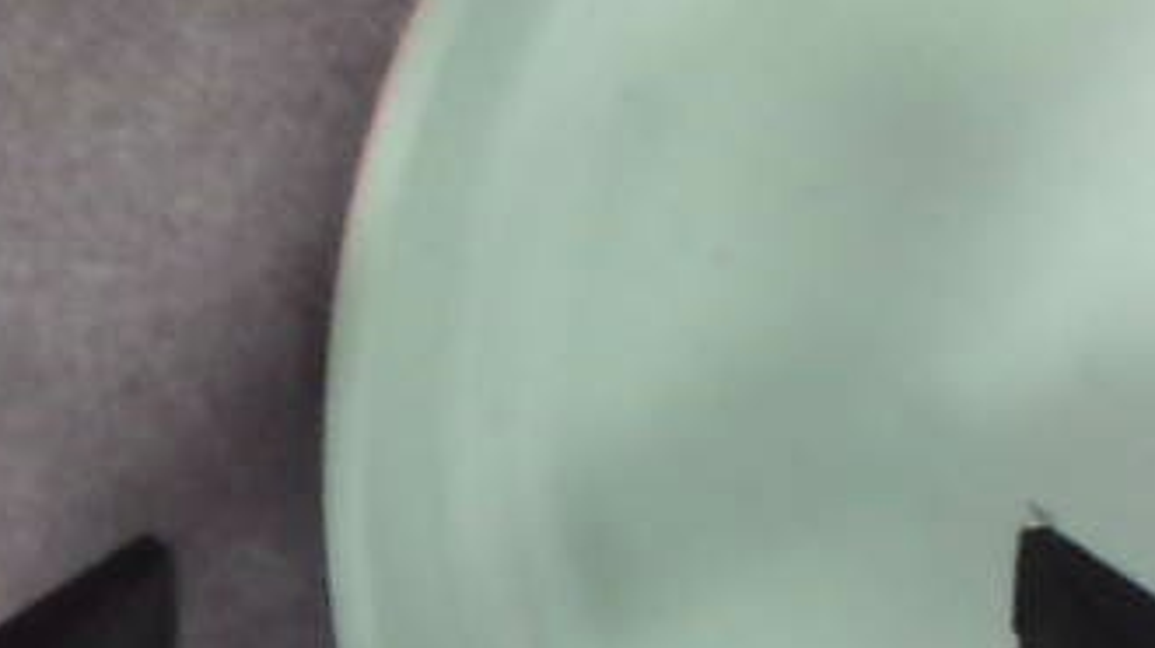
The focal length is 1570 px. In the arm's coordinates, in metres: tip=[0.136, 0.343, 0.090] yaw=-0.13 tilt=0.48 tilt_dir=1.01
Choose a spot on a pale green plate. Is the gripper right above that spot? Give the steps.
Pale green plate: at (1062, 36)
Spot straight below the gripper: (492, 495)
Gap right in the picture ~ 0.075 m
Gap up in the picture ~ 0.058 m
Picture right, in the arm's axes = (cos(yaw), sin(yaw)) = (cos(-0.13), sin(-0.13)) = (0.992, -0.130)
Picture up, in the arm's axes = (-sin(yaw), cos(yaw)) = (0.130, 0.992)
Move = gap right * picture right + gap up * picture up = 0.075 * (0.992, -0.130) + 0.058 * (0.130, 0.992) = (0.082, 0.048) m
Target = tip + move = (0.136, 0.343) + (0.082, 0.048) = (0.218, 0.391) m
Length of the move = sqrt(0.082**2 + 0.048**2) = 0.095 m
Lined up (within 0.02 m)? 0.095 >= 0.02, so no
